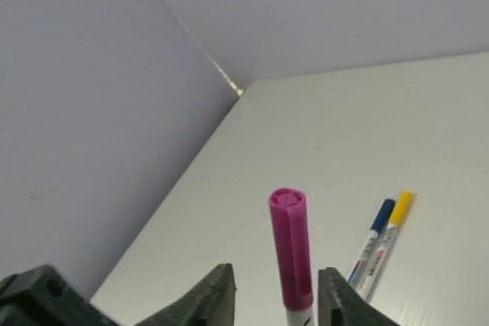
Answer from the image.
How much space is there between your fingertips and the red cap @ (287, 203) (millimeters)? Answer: The distance separating the red cap @ (287, 203) from the fingertips is 23mm.
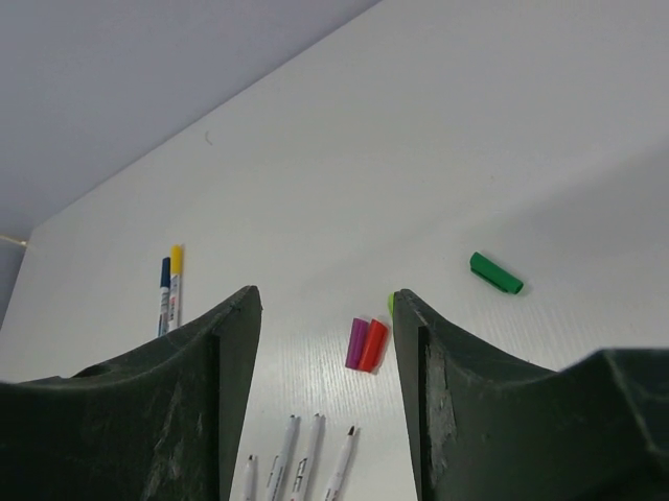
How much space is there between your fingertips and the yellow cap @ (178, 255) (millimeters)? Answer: The distance separating the yellow cap @ (178, 255) from the fingertips is 418mm.
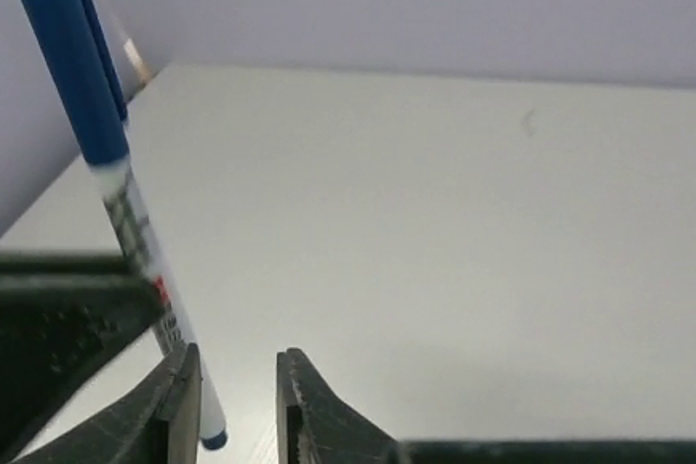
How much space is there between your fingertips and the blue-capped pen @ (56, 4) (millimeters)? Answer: The distance separating the blue-capped pen @ (56, 4) from the fingertips is 86mm.
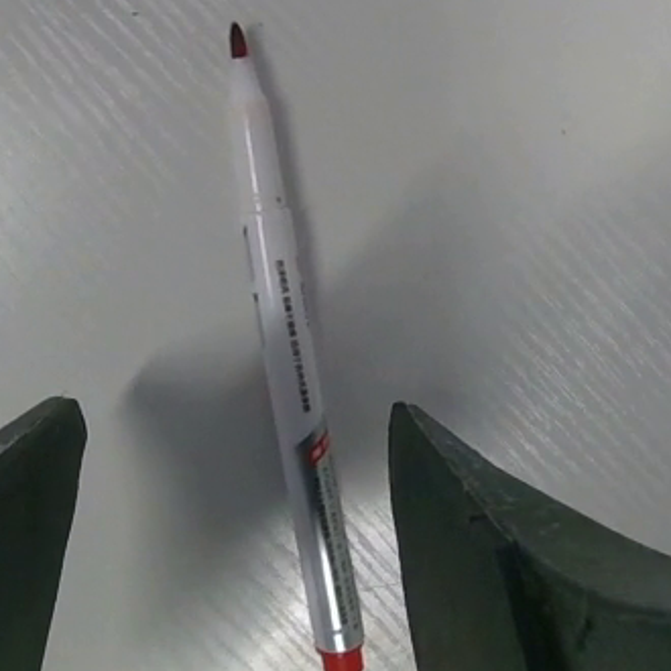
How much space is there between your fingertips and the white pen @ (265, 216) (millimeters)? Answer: The distance separating the white pen @ (265, 216) from the fingertips is 41mm.
